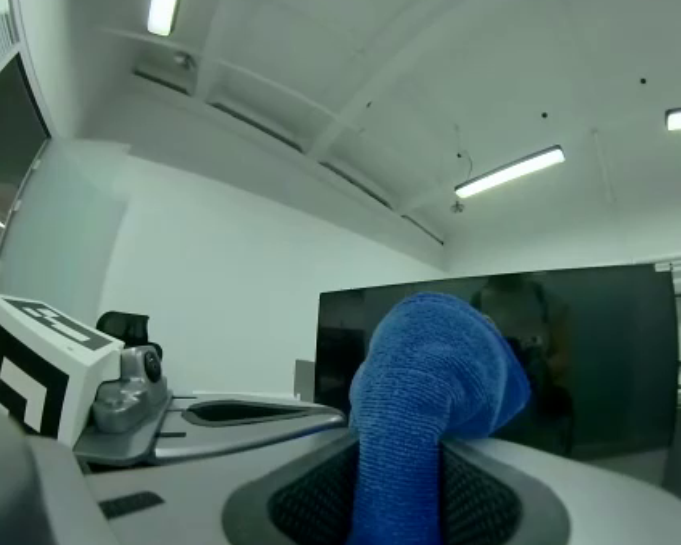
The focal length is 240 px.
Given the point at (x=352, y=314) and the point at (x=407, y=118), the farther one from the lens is the point at (x=407, y=118).
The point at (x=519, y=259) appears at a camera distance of 9ft.
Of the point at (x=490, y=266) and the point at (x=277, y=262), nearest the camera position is the point at (x=277, y=262).
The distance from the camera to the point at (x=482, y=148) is 8ft.
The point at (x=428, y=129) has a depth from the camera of 8ft.
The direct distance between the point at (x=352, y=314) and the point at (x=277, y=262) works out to 7ft.
